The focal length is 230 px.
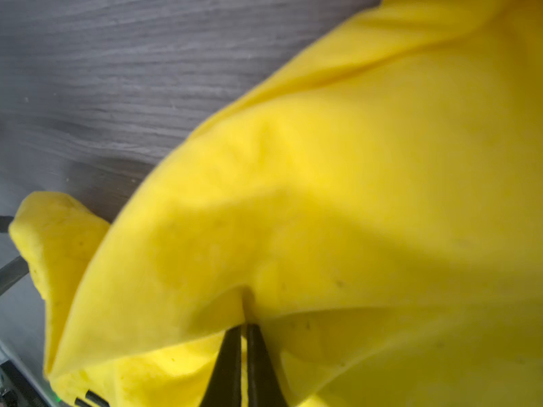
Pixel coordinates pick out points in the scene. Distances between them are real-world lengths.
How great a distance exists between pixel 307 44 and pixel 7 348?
1.494 ft

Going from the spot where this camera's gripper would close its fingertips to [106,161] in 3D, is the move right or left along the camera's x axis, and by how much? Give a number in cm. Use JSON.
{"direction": "left", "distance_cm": 7.5}

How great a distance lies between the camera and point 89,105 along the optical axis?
0.355 feet

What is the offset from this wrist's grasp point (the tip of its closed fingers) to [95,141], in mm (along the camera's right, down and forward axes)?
(-82, -81, 18)

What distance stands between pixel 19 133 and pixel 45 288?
0.114m

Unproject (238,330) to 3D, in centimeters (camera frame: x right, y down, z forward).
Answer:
(-1.3, 4.6, 8.6)

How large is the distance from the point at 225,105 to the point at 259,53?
18 mm

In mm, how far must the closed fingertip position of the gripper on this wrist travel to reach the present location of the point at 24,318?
284

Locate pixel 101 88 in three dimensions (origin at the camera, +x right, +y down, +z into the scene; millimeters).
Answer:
(-81, -51, 102)

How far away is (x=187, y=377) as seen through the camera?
119 millimetres

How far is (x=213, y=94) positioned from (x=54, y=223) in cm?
10.6

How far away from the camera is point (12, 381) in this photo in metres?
0.243

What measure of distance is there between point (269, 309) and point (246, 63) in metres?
0.079

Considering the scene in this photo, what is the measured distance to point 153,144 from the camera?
0.096m

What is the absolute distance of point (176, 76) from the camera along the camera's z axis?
8.5 cm

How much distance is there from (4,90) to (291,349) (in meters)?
0.233

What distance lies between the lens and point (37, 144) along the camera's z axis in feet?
0.445

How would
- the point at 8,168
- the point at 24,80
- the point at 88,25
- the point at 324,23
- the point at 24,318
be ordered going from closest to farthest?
the point at 324,23 < the point at 88,25 < the point at 24,80 < the point at 8,168 < the point at 24,318

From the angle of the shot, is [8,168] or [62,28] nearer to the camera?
[62,28]

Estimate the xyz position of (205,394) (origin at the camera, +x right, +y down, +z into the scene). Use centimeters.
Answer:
(-1.8, 4.8, 5.9)

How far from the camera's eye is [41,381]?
231 mm

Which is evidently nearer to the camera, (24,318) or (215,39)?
(215,39)

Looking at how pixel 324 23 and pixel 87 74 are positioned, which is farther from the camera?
pixel 87 74

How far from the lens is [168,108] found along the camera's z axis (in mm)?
89

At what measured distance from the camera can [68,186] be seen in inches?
5.09

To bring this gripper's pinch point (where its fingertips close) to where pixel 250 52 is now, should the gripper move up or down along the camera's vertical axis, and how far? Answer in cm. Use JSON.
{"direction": "up", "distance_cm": 9.6}

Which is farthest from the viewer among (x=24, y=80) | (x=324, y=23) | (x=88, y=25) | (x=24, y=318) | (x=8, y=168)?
(x=24, y=318)
